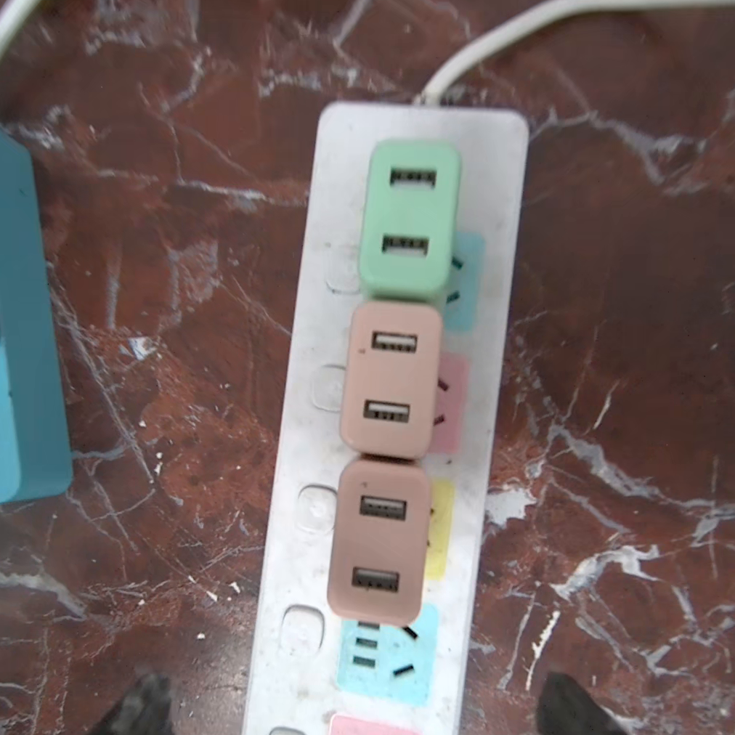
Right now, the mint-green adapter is 11 centimeters from the gripper tips.
